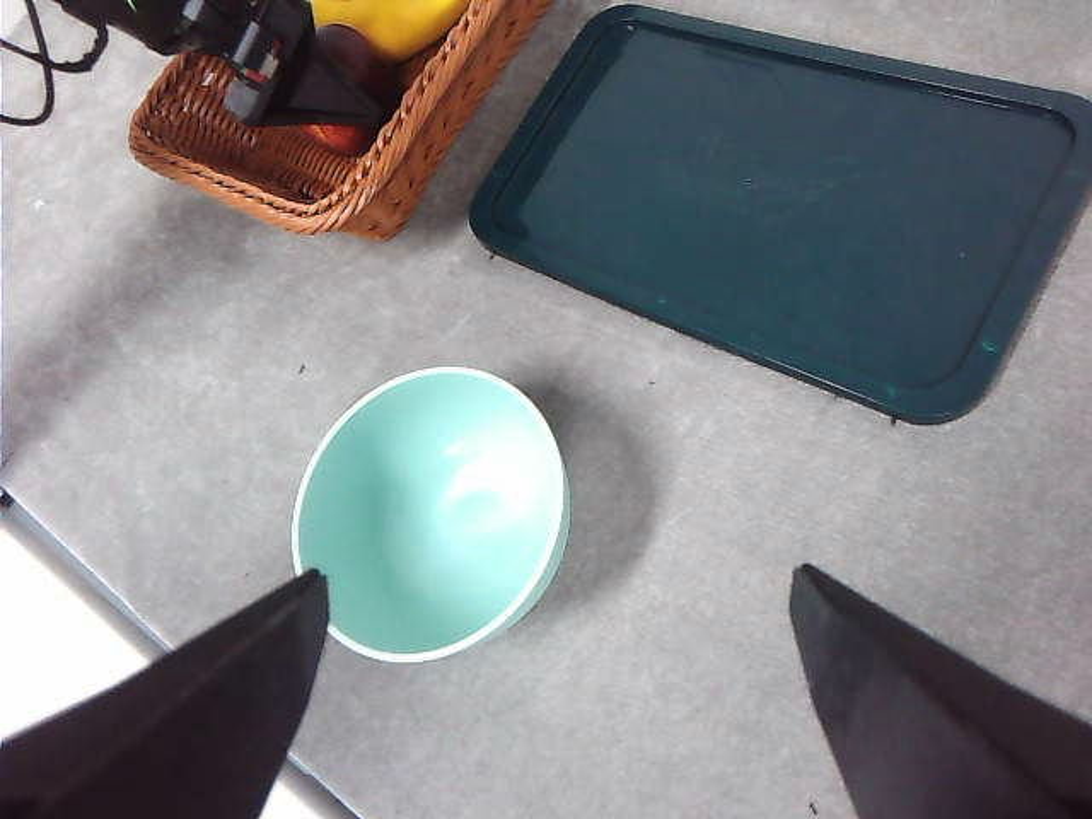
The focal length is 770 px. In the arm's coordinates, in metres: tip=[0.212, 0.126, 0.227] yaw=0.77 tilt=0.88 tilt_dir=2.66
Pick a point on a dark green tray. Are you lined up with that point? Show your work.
Dark green tray: pixel (847, 217)
Going straight down, the gripper lands at: (747, 704)
Error right in the picture ≈ 0.068 m
Error up in the picture ≈ 0.203 m
Picture right, in the arm's axes = (cos(yaw), sin(yaw)) = (cos(0.77), sin(0.77)) = (0.718, 0.696)
Picture up, in the arm's axes = (-sin(yaw), cos(yaw)) = (-0.696, 0.718)
Move = error right × picture right + error up × picture up = 0.068 × (0.718, 0.696) + 0.203 × (-0.696, 0.718) = (-0.092, 0.193) m
Goal = tip + move = (0.212, 0.126) + (-0.092, 0.193) = (0.120, 0.319) m
Length of the move = √((-0.092)² + 0.193²) = 0.214 m
Lined up (within 0.02 m)? 0.214 ≥ 0.02, so no
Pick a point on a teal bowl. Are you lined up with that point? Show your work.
Teal bowl: pixel (430, 519)
Going straight down, the gripper lands at: (747, 704)
Error right in the picture ≈ -0.136 m
Error up in the picture ≈ 0.083 m
Picture right, in the arm's axes = (cos(yaw), sin(yaw)) = (cos(0.77), sin(0.77)) = (0.718, 0.696)
Picture up, in the arm's axes = (-sin(yaw), cos(yaw)) = (-0.696, 0.718)
Move = error right × picture right + error up × picture up = -0.136 × (0.718, 0.696) + 0.083 × (-0.696, 0.718) = (-0.155, -0.035) m
Goal = tip + move = (0.212, 0.126) + (-0.155, -0.035) = (0.057, 0.091) m
Length of the move = √((-0.155)² + (-0.035)²) = 0.159 m
Lined up (within 0.02 m)? 0.159 ≥ 0.02, so no
